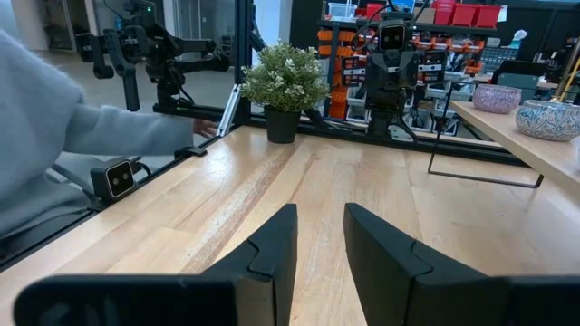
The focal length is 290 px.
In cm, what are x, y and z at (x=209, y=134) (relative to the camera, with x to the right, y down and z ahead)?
(-19.3, -7.0, 69.5)

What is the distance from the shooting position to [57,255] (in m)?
0.312

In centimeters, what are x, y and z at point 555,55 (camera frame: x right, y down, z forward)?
(329.9, -135.5, 361.6)

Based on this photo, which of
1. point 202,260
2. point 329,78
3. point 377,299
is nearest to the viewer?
point 377,299

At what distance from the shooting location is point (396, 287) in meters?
0.063

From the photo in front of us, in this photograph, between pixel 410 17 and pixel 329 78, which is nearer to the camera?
pixel 410 17

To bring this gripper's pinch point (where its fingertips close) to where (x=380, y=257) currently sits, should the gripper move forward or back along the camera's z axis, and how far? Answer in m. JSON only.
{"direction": "back", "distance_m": 0.038}

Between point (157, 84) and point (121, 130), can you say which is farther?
point (157, 84)

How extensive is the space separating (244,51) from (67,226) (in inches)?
20.74

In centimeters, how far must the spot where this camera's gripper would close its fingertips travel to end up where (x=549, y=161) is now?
26.9

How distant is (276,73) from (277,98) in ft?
0.157

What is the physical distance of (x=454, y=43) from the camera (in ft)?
6.474

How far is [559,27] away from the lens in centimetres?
362.9

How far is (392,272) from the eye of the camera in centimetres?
6.5

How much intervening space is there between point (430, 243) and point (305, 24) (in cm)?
407.6

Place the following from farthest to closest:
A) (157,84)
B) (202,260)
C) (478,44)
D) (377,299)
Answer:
(478,44)
(157,84)
(202,260)
(377,299)

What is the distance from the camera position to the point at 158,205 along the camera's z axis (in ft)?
1.359

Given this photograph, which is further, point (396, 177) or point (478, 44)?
point (478, 44)

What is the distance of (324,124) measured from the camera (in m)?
0.745

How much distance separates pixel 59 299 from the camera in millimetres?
35

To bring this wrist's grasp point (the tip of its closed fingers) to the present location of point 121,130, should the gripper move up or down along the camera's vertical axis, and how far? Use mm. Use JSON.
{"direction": "up", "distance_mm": 77}

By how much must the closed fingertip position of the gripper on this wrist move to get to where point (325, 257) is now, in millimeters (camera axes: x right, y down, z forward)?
(30, 90, 229)

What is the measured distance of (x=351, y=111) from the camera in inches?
91.80

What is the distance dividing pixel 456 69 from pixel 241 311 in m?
2.389

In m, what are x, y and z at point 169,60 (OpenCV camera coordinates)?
(-0.326, -0.278, 0.777)

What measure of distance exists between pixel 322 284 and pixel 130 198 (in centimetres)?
30.3

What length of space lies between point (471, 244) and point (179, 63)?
77.4 cm
